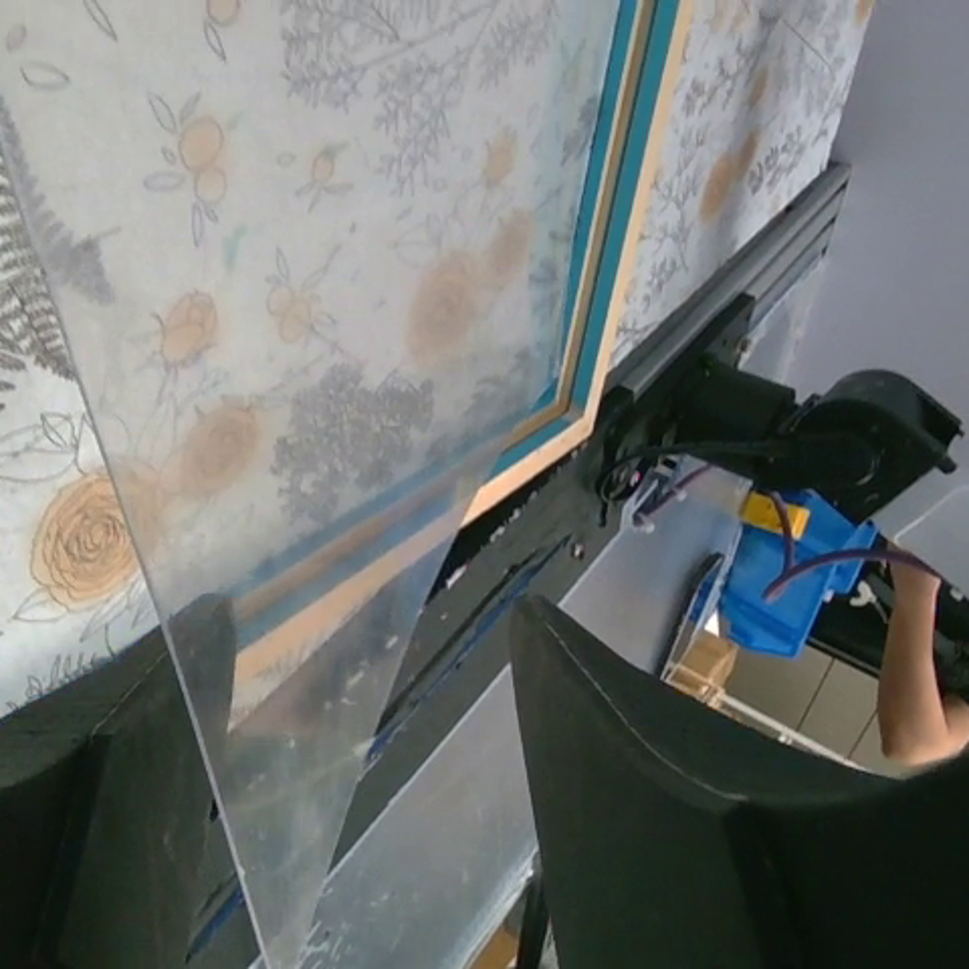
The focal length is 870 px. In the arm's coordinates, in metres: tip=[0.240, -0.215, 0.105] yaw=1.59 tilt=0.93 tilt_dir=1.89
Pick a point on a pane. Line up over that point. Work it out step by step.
Pane: at (309, 156)
Where the gripper would land: (51, 424)
Offset right in the picture ≈ 0.086 m
Offset up in the picture ≈ 0.041 m
Picture right, in the arm's axes = (cos(yaw), sin(yaw)) = (cos(1.59), sin(1.59)) = (-0.019, 1.000)
Picture up, in the arm's axes = (-sin(yaw), cos(yaw)) = (-1.000, -0.019)
Move = offset right * picture right + offset up * picture up = 0.086 * (-0.019, 1.000) + 0.041 * (-1.000, -0.019) = (-0.043, 0.085) m
Target = tip + move = (0.240, -0.215) + (-0.043, 0.085) = (0.197, -0.130) m
Distance to move = sqrt((-0.043)^2 + 0.085^2) = 0.095 m
Lined up already (within 0.02 m)? 0.095 >= 0.02, so no
